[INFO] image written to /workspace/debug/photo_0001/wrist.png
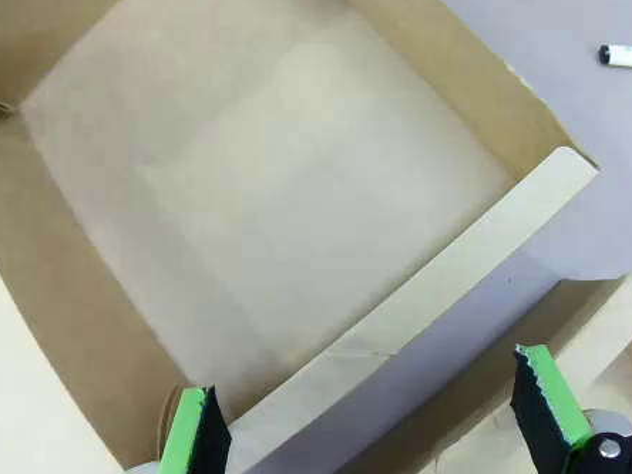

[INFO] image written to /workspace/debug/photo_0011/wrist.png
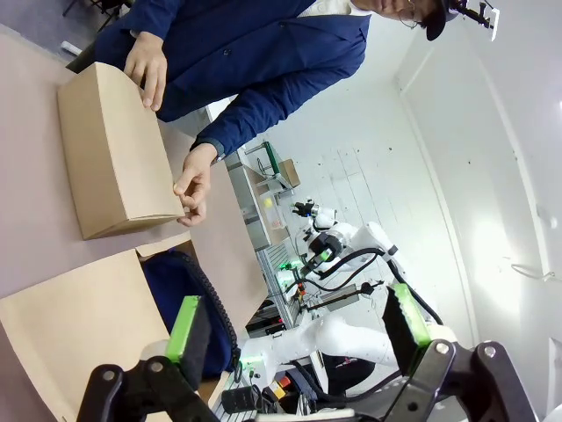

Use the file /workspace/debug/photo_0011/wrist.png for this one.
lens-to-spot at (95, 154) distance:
360 millimeters
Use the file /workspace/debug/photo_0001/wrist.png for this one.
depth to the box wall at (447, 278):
144 millimeters
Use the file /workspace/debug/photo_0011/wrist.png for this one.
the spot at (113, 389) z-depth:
77 millimeters
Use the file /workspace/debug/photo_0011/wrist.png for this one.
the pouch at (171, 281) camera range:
451 millimeters
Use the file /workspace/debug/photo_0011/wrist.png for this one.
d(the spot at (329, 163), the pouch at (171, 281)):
3048 millimeters
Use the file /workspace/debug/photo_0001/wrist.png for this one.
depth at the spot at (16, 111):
274 millimeters
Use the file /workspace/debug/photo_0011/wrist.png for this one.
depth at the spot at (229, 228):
1029 millimeters
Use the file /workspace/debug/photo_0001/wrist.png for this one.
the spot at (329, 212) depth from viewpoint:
243 millimeters
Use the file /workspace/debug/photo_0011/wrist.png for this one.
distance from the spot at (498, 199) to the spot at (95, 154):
2646 millimeters
